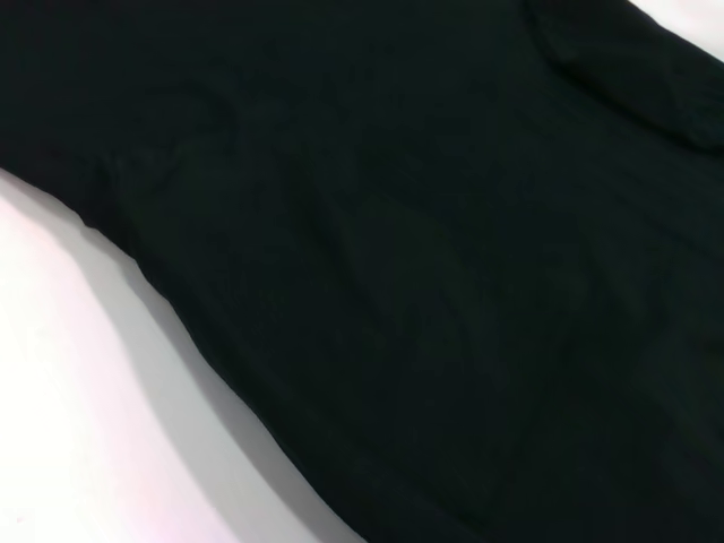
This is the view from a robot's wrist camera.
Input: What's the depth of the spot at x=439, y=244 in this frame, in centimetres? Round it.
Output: 30 centimeters
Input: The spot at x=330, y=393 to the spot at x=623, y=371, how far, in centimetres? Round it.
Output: 12 centimeters
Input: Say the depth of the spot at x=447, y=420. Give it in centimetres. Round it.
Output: 24 centimeters
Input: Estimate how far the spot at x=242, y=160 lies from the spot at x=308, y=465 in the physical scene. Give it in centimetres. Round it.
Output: 14 centimeters
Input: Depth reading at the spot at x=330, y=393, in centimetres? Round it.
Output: 24 centimeters
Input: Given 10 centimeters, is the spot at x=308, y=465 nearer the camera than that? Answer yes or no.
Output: no
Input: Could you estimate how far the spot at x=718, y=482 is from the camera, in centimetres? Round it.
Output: 24 centimeters
